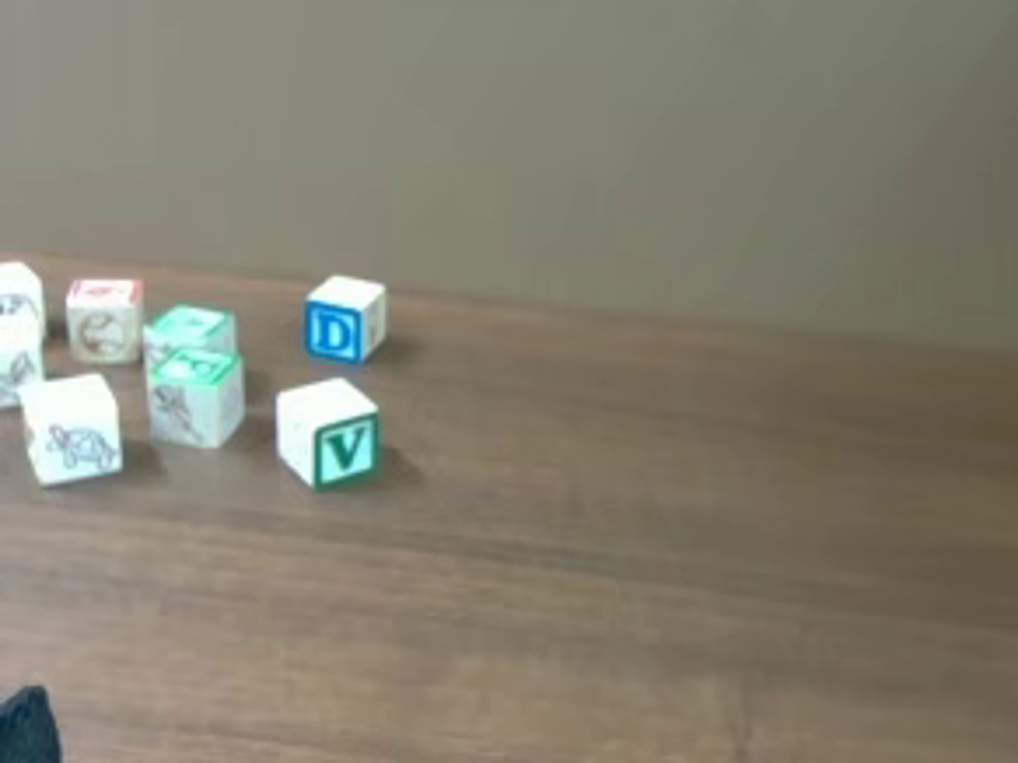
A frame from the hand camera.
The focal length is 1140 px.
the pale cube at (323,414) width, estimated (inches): 1.5
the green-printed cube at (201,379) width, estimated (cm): 3.5
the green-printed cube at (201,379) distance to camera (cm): 45.2
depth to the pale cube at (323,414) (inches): 17.5
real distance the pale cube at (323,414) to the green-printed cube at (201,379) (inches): 2.1
